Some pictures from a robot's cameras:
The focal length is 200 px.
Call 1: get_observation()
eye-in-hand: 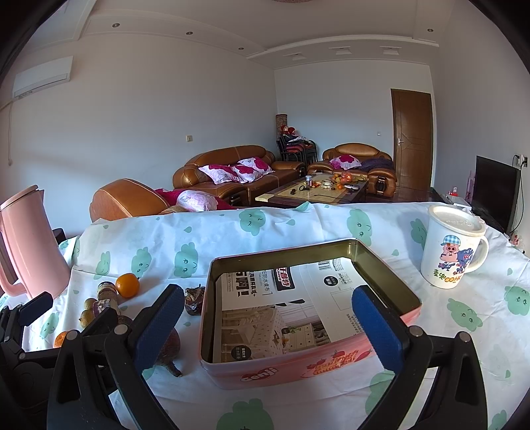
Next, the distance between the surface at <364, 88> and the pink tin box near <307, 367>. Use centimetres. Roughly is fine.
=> 465 cm.
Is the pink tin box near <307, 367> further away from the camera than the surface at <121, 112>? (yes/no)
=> No.
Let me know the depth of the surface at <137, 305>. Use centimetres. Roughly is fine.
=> 23 cm.
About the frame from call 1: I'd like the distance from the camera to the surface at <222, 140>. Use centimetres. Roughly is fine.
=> 309 cm.
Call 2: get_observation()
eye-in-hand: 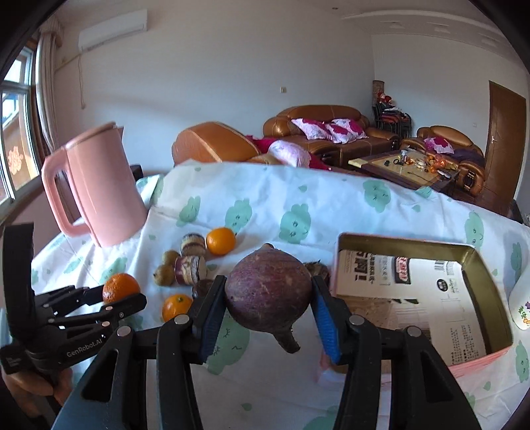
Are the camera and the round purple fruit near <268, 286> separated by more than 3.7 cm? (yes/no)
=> Yes.
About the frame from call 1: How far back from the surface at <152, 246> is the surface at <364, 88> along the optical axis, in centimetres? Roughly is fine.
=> 279 cm.
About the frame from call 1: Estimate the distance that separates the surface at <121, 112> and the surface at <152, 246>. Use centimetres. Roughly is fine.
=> 241 cm.
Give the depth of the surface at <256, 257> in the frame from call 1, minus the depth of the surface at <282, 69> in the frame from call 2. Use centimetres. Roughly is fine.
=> -191 cm.
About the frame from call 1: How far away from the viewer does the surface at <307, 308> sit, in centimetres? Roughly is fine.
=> 22 cm.
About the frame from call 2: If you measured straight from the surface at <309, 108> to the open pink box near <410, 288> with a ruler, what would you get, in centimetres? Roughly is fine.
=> 289 cm.
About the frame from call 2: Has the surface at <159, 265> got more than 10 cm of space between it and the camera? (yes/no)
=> Yes.
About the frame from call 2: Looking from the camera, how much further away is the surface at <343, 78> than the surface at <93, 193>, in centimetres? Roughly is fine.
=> 247 cm.
